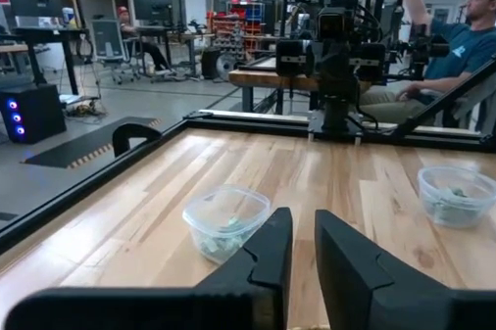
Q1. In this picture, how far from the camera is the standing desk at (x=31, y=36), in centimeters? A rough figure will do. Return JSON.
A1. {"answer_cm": 317}

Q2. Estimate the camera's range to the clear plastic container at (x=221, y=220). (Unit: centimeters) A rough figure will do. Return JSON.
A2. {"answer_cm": 43}

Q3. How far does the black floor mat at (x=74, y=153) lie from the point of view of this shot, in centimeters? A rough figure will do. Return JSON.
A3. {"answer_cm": 288}

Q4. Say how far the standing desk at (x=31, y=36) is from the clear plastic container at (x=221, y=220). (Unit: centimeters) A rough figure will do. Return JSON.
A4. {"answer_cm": 392}

